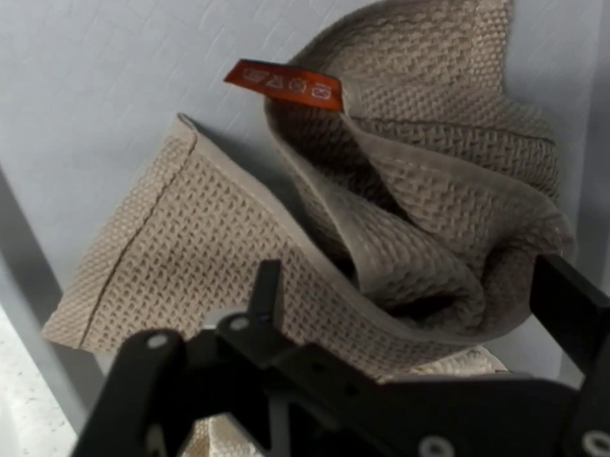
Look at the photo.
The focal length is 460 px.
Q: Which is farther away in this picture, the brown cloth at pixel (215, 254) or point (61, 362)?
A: point (61, 362)
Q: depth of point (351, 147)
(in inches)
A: approximately 6.8 inches
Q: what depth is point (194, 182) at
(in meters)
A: approximately 0.193 meters
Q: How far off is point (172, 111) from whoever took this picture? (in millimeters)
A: approximately 200 millimeters
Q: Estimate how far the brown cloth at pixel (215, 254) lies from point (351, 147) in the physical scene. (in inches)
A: approximately 2.8 inches
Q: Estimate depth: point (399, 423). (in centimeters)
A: approximately 7.5 centimeters
